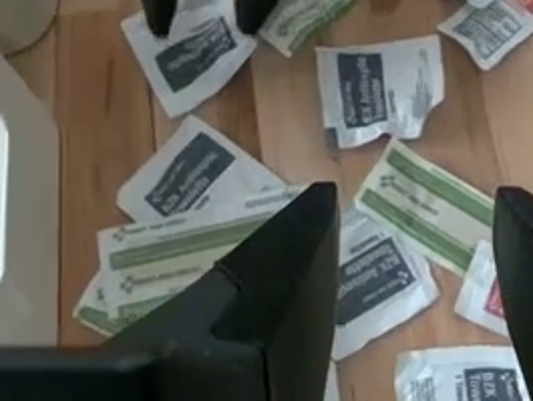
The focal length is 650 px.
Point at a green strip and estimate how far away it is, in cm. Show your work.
Pixel: (423, 230)
Endpoints: (364, 191), (469, 262)
Span in the image = √((469 − 364)² + (262 − 191)²) = 127 px
Actual span ≈ 5.0 cm
Distance = focal length × actual span ÷ span in the image = 650 × 5.0 ÷ 127 = 25.6 cm
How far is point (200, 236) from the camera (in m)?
0.256
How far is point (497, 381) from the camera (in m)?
0.241
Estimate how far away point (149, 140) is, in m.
0.277
